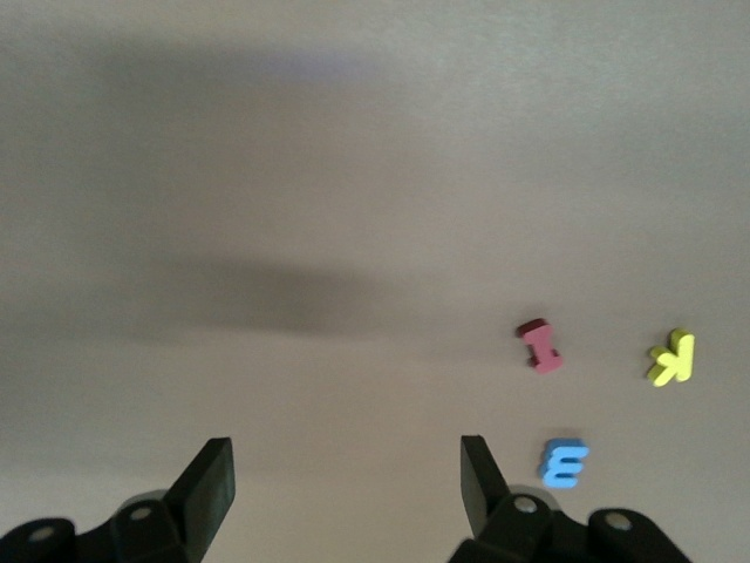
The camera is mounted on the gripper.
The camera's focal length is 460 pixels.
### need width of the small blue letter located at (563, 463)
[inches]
~1.0 in

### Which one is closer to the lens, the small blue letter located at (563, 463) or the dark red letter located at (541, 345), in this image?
the dark red letter

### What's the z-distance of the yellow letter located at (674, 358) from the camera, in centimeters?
~26.5 cm

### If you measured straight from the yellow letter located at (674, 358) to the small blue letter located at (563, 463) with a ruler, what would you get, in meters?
~0.097 m

